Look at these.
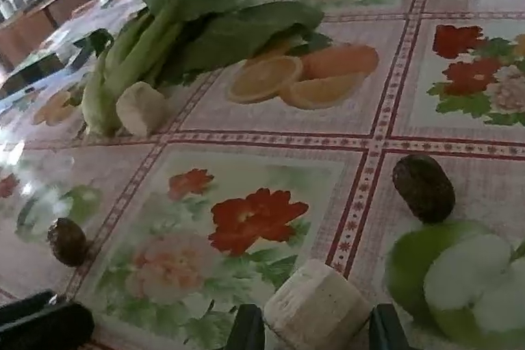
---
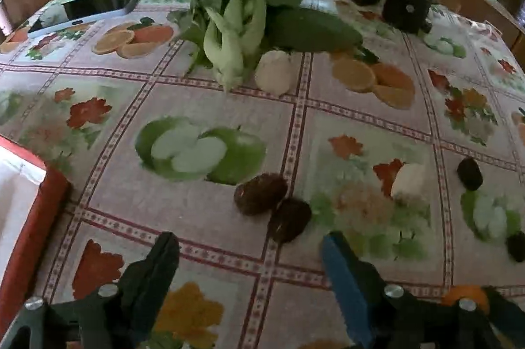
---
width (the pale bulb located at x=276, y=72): 27 mm
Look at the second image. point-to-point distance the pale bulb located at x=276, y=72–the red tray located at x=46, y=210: 175 mm
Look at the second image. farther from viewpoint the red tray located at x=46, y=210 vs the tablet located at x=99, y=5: the tablet
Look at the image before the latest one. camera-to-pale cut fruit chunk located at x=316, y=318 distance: 111 mm
